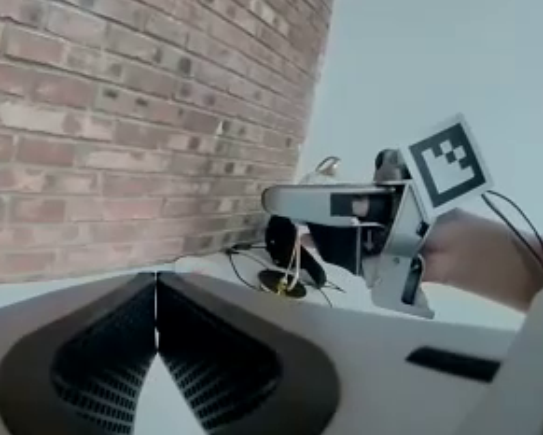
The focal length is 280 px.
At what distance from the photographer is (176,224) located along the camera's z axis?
742mm

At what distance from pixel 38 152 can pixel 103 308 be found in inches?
18.11

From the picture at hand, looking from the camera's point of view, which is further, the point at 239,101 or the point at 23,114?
the point at 239,101

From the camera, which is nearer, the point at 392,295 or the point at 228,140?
the point at 392,295

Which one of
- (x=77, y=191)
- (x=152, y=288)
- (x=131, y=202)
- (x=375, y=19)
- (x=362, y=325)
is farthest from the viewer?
(x=375, y=19)

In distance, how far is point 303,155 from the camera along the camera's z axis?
120.1cm

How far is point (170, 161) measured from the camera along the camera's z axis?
24.79 inches

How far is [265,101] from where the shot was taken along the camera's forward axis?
2.814 ft

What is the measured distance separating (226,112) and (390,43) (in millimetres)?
746

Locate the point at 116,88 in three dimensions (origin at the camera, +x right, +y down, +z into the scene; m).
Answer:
(-0.279, -0.237, 0.433)

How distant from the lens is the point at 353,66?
3.495 feet

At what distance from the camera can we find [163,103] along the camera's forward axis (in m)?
0.54

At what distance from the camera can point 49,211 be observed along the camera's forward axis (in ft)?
1.39

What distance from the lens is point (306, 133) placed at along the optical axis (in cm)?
117.7

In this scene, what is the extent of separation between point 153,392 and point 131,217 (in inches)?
14.55

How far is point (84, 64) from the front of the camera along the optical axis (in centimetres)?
35.9

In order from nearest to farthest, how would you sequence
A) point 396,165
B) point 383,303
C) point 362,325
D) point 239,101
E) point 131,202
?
point 362,325
point 396,165
point 383,303
point 131,202
point 239,101

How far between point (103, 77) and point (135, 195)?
0.28m

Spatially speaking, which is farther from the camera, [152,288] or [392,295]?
[392,295]

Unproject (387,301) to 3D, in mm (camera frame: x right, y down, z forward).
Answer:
(103, 74, 268)

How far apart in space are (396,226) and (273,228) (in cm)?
79.5

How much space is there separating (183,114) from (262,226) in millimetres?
645

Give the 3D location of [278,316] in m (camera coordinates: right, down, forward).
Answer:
(0.003, 0.028, 0.085)
